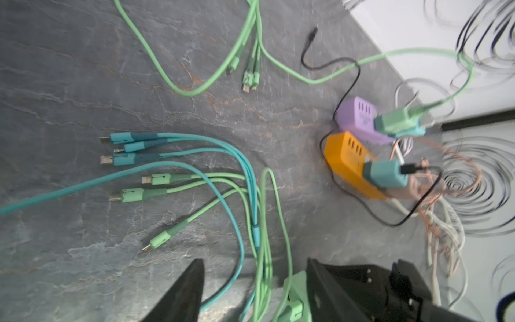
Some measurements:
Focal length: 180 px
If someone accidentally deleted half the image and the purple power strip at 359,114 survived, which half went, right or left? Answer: Left.
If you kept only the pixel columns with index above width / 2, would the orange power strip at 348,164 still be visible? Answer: Yes.
